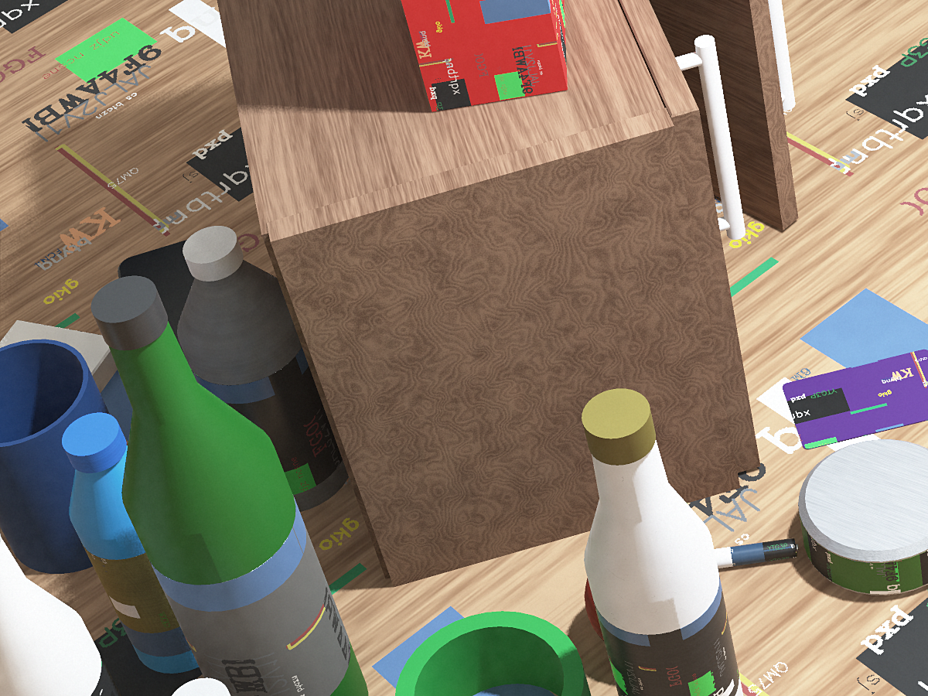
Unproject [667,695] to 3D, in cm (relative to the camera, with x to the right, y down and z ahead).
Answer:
(9.6, 16.4, 105.1)

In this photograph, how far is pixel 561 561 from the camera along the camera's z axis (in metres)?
1.216

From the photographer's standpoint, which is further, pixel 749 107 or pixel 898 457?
pixel 749 107

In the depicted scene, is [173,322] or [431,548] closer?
[431,548]

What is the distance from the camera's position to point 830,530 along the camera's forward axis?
1.146 m

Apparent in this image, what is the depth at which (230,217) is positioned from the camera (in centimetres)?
149.5

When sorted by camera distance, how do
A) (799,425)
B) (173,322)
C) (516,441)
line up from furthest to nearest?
(173,322) > (799,425) > (516,441)

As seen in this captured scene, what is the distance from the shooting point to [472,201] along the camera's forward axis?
106.1 centimetres

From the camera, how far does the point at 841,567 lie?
1.145 m

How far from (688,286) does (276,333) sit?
231mm

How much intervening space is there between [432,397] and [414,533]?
0.322ft

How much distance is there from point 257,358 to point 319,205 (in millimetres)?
160

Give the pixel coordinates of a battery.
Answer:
(755, 553)

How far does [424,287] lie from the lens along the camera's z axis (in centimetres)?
109.0

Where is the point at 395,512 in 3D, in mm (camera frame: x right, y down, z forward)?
(-37, 88, 1190)

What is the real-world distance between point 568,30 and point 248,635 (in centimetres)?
34.2

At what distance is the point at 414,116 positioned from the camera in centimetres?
110.2

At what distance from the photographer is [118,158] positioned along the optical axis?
157.0cm
